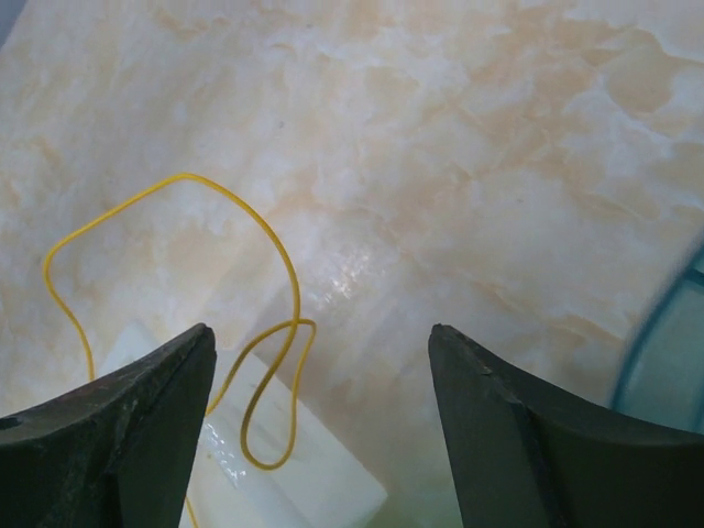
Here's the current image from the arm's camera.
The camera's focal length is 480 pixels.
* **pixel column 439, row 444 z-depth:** 8 inches
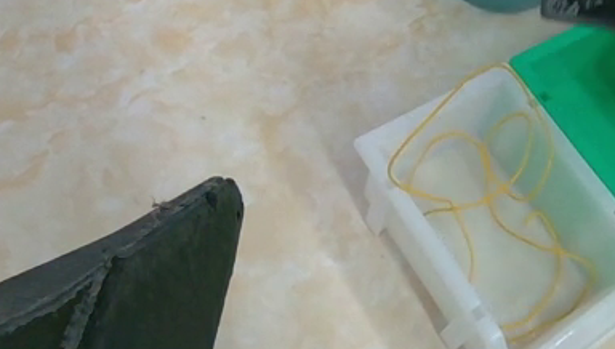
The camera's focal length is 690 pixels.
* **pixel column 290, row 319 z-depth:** 18 inches
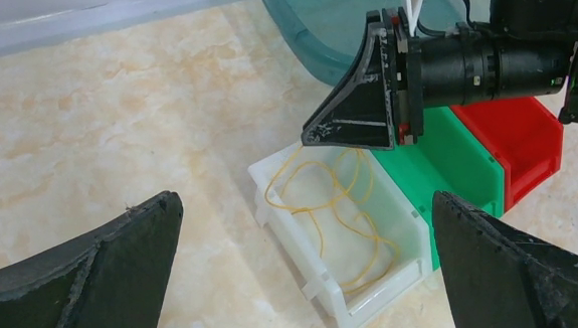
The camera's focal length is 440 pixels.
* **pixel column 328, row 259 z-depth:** 18 inches
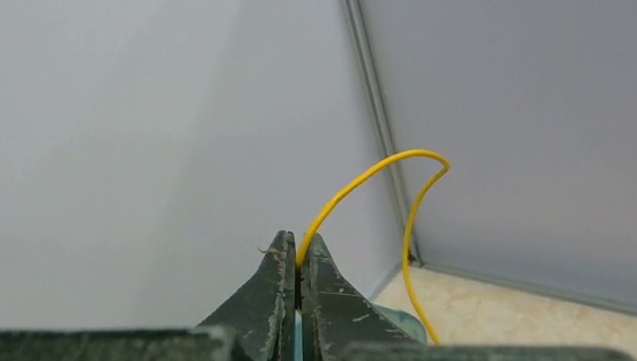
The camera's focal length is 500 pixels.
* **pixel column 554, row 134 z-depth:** 35 inches
